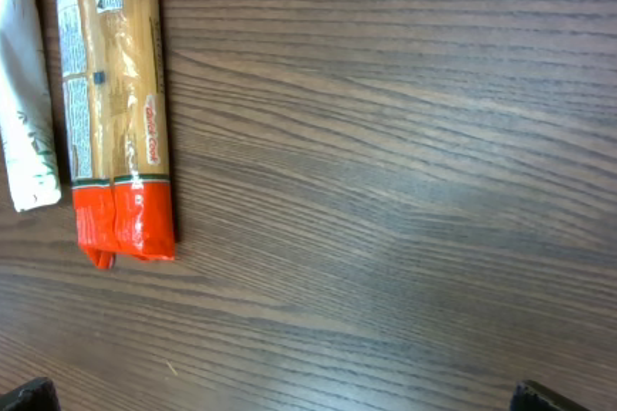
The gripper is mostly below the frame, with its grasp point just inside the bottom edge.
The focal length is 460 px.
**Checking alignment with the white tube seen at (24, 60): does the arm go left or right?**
left

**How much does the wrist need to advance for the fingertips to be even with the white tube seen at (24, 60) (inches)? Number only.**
12.5

